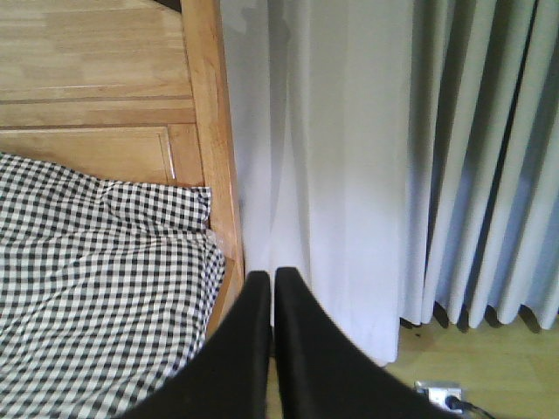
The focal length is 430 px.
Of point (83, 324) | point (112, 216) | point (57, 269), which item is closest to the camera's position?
point (83, 324)

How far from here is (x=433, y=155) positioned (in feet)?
3.65

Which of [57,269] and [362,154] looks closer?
[57,269]

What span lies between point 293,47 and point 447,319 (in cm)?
99.2

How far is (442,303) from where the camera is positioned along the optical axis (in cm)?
136.1

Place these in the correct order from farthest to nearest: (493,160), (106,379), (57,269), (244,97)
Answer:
(493,160)
(244,97)
(57,269)
(106,379)

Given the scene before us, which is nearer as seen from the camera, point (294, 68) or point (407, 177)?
point (294, 68)

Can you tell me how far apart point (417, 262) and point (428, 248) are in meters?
0.05

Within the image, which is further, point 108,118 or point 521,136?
point 521,136

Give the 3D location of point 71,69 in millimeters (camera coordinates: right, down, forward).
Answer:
(-404, -248, 886)

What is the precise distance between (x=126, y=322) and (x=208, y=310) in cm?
15.8

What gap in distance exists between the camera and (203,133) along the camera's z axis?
91.2 centimetres

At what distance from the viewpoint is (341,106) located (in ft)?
3.20

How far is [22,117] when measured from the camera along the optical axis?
0.94 meters

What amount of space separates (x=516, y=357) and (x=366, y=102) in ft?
2.90

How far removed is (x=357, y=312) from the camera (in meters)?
1.14

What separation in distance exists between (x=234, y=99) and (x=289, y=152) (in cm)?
17.6

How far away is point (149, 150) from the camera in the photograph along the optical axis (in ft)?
3.12

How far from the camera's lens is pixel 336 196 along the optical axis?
41.01 inches

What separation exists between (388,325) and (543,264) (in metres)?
0.51

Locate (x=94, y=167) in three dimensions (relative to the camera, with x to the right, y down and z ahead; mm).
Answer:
(-394, -54, 977)

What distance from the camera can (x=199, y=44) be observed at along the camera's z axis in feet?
2.75

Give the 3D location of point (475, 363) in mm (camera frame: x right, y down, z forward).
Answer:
(581, 489, 1244)
